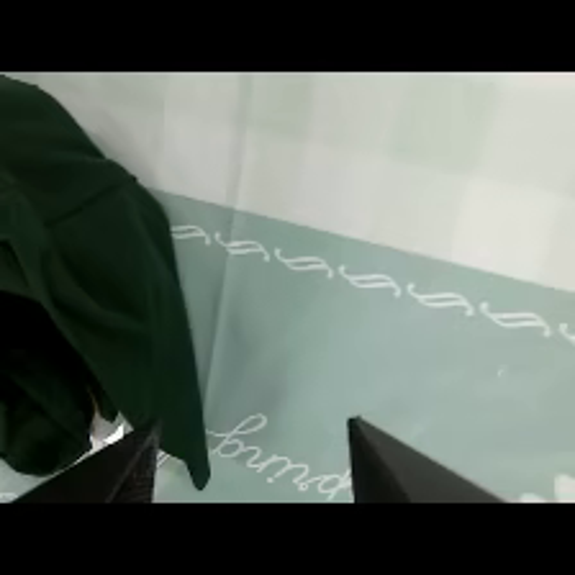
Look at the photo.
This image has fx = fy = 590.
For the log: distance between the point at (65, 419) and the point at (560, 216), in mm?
~290mm
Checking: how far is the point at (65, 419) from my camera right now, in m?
Maybe 0.361m.
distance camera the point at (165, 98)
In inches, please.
Maybe 12.3in.
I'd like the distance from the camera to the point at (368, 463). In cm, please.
Maybe 17.3cm.
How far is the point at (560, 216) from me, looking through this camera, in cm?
Somewhere near 26.0cm.
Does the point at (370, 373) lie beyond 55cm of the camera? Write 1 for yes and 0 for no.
0
